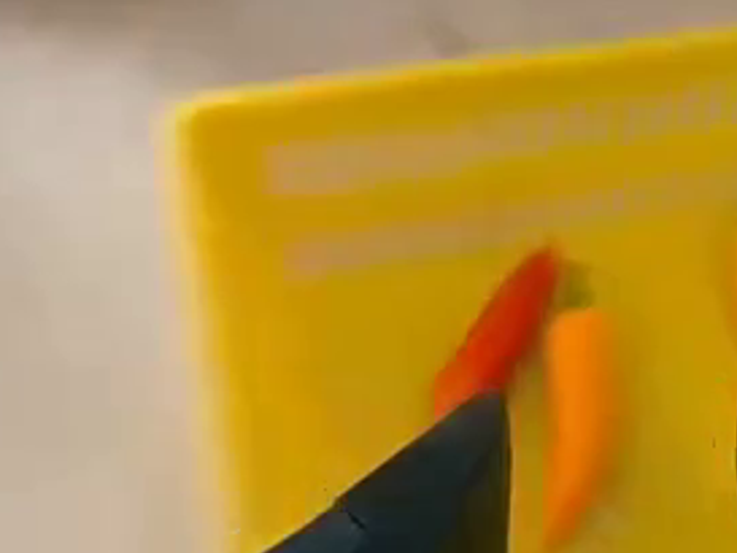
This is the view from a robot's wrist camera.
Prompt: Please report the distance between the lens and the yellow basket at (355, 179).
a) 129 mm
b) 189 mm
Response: b

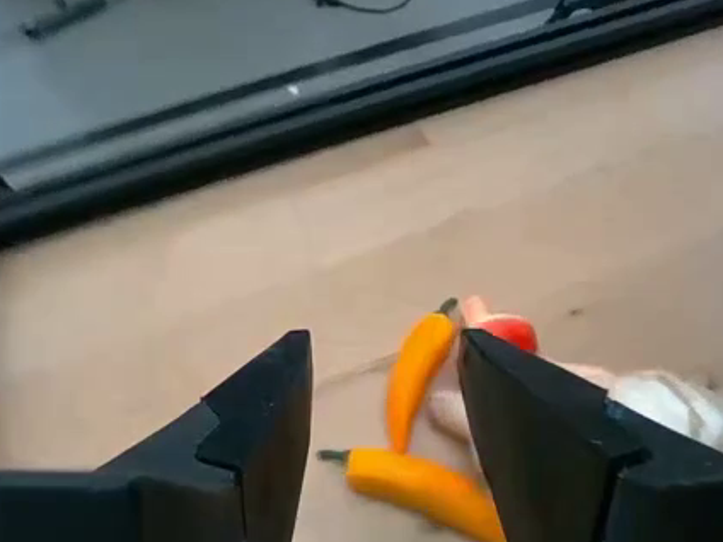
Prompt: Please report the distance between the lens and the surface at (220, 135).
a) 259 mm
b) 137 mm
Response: a

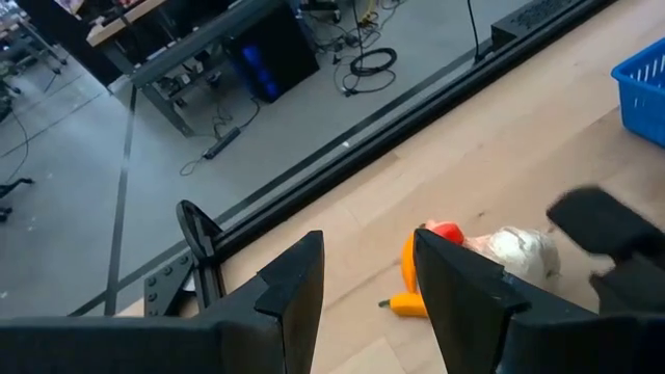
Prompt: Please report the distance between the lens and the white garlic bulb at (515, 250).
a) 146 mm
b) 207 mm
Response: b

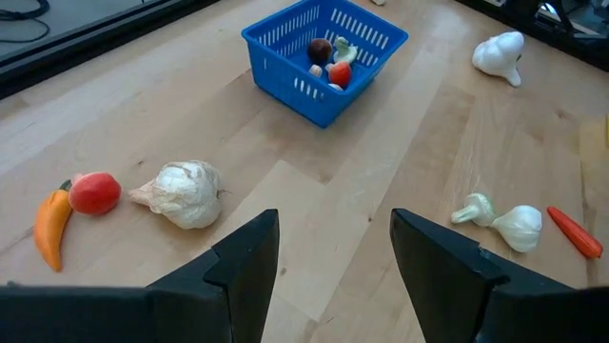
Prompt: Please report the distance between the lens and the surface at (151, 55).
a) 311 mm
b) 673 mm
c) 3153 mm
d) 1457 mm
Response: a

